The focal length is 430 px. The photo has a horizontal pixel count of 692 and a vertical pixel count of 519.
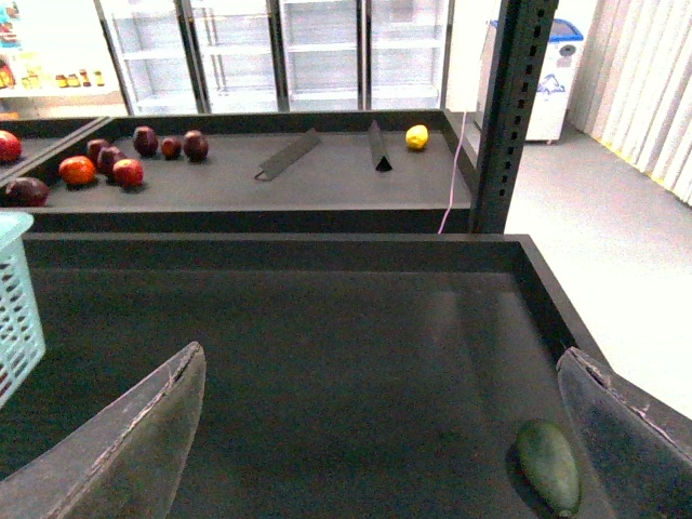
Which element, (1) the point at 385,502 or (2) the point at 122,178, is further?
(2) the point at 122,178

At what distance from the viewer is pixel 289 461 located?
0.50 m

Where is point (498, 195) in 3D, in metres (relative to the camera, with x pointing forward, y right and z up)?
(0.741, 0.263, 0.120)

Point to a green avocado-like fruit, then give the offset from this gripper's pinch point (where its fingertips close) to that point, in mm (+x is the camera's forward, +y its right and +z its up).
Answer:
(548,466), offset (344, 203, -188)

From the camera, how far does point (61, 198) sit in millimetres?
1081

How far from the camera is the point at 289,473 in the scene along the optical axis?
1.594 ft

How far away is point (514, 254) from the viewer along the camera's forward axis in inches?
30.29

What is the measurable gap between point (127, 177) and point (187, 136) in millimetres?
231

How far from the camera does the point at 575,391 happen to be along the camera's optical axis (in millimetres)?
94

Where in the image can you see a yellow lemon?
[416, 136]

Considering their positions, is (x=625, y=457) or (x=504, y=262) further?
(x=504, y=262)

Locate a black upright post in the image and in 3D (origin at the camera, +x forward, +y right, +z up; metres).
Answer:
(509, 107), at (0.653, 0.249, 0.240)

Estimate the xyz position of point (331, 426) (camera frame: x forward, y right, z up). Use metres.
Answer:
(0.535, -0.018, -0.202)

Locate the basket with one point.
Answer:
(17, 303)

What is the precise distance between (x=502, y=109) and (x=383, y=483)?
557 mm

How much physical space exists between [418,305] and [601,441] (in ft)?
2.15

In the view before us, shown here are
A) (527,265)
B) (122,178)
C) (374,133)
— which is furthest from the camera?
(374,133)

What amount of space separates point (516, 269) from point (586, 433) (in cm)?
72.5

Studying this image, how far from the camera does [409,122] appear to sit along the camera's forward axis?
1462 mm

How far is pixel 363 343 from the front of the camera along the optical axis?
0.66 meters

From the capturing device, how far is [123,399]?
0.255 feet
